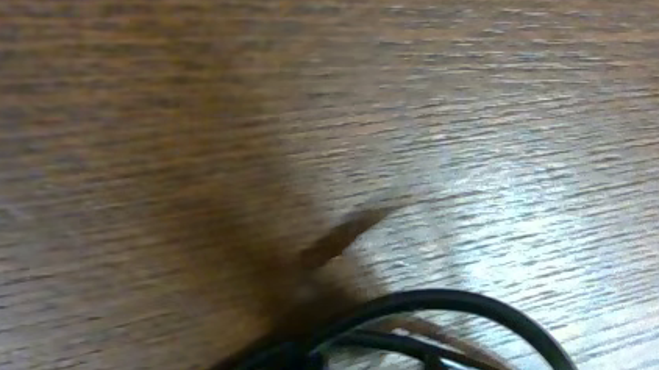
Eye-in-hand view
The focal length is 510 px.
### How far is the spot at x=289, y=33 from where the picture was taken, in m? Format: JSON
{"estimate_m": 0.071}

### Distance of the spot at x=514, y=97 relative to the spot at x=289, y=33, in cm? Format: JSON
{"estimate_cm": 4.0}

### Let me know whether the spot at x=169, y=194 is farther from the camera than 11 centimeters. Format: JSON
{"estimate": false}

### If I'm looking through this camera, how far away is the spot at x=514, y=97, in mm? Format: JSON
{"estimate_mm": 86}

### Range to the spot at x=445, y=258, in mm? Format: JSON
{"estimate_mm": 95}

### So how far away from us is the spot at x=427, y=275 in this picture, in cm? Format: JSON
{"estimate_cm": 9.5}

